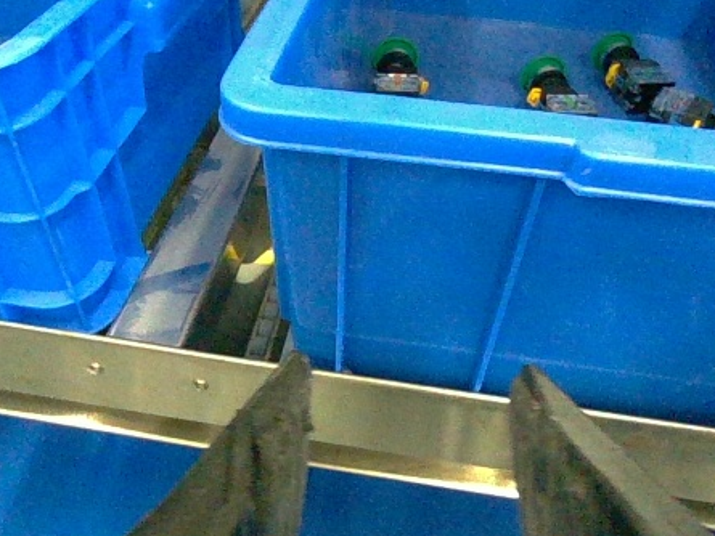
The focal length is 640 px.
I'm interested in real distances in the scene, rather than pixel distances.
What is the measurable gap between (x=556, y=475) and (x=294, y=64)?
0.21m

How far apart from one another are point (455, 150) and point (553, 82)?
14.08 inches

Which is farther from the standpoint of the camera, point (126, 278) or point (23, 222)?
point (126, 278)

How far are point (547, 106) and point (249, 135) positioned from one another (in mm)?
357

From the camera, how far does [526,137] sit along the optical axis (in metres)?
0.19

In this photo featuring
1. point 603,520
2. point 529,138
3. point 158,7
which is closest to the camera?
point 603,520

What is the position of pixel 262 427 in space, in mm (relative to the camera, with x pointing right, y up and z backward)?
(-12, -20, -81)

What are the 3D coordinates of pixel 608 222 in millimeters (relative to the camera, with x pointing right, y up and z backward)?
(85, 16, -218)

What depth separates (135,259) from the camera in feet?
1.15

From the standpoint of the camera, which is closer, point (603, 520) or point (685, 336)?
point (603, 520)

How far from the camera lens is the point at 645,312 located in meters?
0.25

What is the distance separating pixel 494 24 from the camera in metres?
0.64

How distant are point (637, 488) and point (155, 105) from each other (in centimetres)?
34.2

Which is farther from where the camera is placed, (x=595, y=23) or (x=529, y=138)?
(x=595, y=23)

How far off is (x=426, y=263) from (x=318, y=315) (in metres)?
0.06

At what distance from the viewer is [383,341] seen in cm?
29.5

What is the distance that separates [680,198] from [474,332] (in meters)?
0.11

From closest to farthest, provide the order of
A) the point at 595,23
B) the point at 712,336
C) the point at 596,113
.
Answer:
the point at 712,336
the point at 596,113
the point at 595,23

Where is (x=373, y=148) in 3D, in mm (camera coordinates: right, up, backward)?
(5, 38, -201)

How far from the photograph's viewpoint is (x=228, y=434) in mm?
82

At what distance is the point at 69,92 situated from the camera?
0.879ft

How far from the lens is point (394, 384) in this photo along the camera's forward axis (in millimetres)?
293

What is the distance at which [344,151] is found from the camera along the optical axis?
0.670ft
